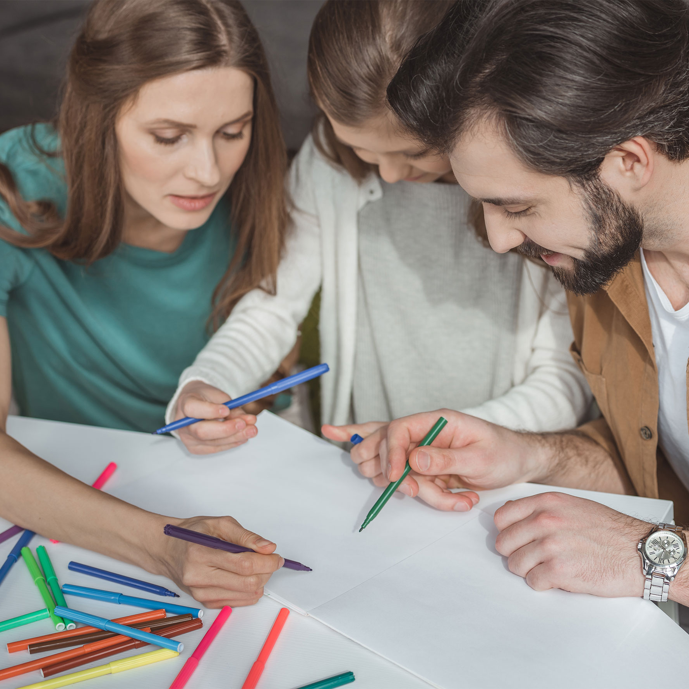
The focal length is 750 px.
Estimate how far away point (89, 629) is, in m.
0.833
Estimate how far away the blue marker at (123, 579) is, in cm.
92.9
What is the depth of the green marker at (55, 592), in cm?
92.9
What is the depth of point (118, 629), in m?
0.823
